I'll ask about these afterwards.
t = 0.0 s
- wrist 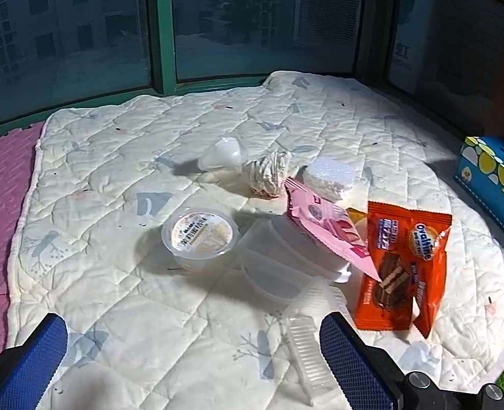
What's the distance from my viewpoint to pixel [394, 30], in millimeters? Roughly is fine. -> 800
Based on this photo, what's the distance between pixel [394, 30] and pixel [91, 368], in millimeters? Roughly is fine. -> 1074
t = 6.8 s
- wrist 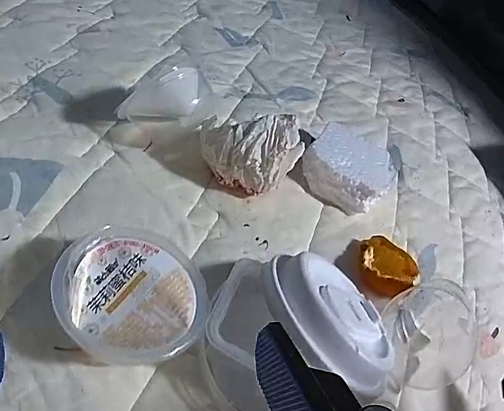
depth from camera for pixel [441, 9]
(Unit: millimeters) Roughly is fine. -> 795
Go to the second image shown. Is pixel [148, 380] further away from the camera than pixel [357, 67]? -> Nope.
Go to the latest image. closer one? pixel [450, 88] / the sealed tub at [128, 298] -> sealed tub at [128, 298]
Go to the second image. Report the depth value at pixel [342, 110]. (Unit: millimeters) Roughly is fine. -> 420
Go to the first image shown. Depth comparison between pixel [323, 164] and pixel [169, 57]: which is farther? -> pixel [169, 57]
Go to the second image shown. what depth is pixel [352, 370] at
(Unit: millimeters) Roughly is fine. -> 192
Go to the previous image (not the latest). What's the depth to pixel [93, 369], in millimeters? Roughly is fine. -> 197
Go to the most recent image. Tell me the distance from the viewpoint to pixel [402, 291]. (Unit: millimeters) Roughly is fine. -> 295
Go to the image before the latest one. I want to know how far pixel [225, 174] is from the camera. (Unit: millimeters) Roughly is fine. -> 422
